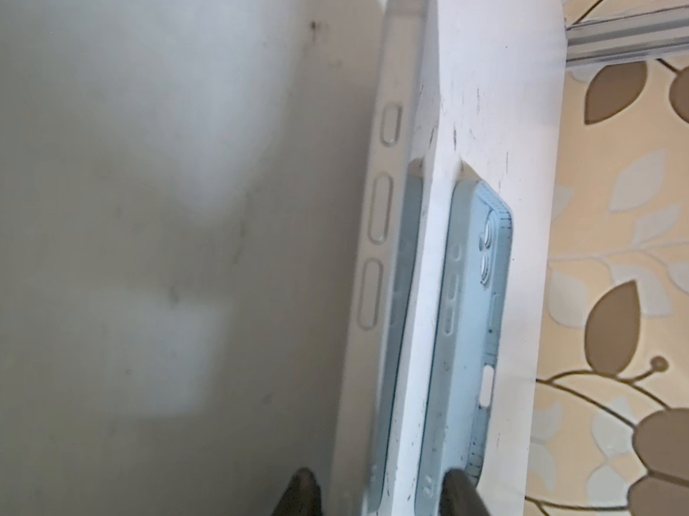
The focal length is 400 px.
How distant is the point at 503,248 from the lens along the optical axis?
0.23 m

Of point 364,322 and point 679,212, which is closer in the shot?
point 364,322

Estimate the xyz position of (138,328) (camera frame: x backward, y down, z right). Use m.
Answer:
(-0.069, 0.011, -0.033)

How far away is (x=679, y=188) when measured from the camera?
1.393ft

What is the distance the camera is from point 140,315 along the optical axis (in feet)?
0.23

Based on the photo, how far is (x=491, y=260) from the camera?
217 mm

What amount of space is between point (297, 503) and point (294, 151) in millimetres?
70

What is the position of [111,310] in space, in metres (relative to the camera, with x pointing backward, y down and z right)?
(-0.065, 0.008, -0.036)

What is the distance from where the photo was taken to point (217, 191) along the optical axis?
79 mm

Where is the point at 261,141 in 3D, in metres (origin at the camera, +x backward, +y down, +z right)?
(-0.086, -0.023, -0.017)

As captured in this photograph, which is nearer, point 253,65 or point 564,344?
point 253,65

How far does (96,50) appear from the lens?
2.39 inches

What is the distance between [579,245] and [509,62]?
0.32 metres

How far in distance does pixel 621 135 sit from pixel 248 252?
54.3 cm

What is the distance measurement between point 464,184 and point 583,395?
1.350 ft

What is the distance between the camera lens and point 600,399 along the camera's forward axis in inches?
17.68

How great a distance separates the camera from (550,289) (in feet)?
1.61

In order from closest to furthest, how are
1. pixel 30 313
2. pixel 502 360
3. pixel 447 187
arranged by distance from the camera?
pixel 30 313, pixel 447 187, pixel 502 360

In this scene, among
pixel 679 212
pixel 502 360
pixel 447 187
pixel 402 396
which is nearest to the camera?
pixel 402 396

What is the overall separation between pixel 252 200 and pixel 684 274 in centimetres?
52.3

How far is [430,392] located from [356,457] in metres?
0.11

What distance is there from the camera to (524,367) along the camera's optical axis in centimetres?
36.4

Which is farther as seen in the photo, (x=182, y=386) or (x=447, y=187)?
(x=447, y=187)
